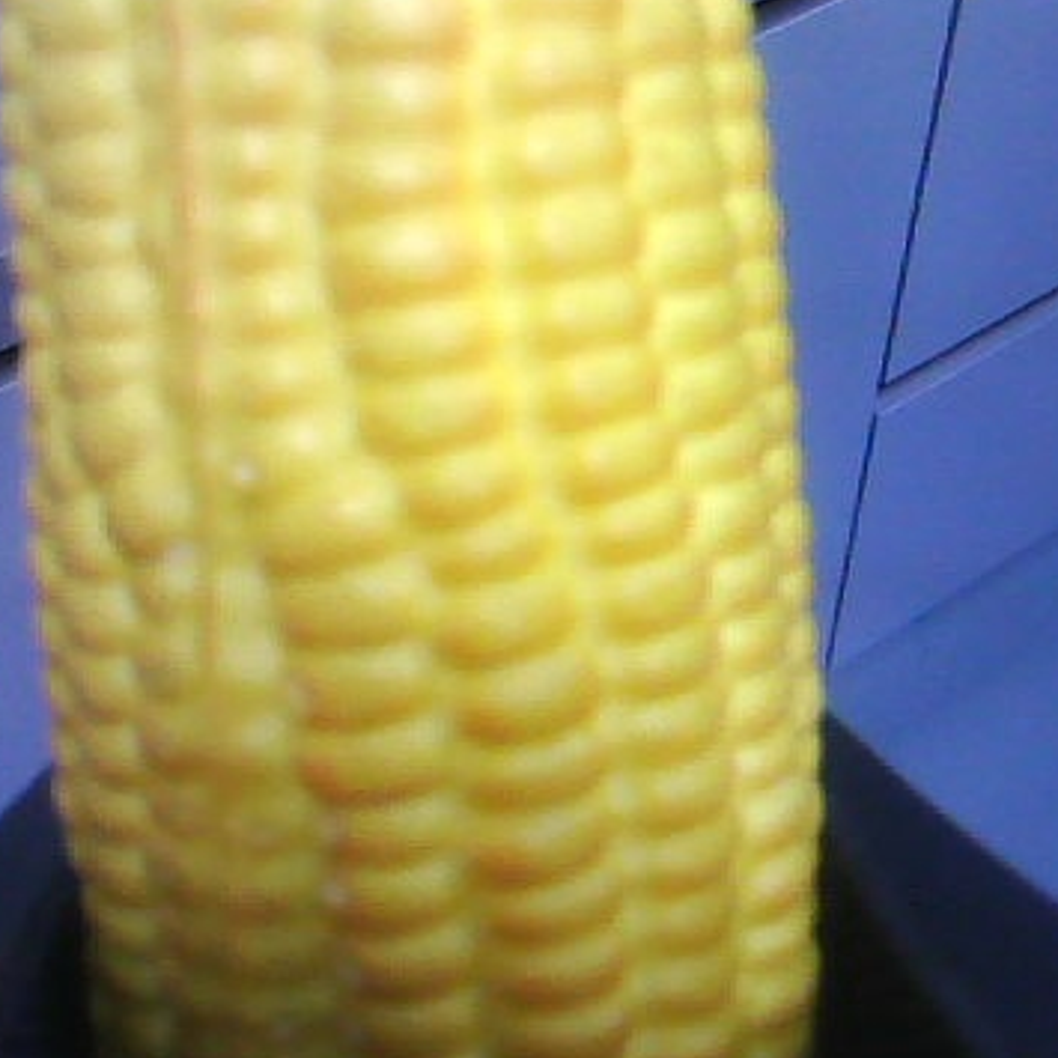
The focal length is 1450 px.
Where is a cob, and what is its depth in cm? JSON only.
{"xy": [424, 546], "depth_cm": 7.7}
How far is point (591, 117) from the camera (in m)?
0.077
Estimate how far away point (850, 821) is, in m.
0.090
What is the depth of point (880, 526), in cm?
117.3
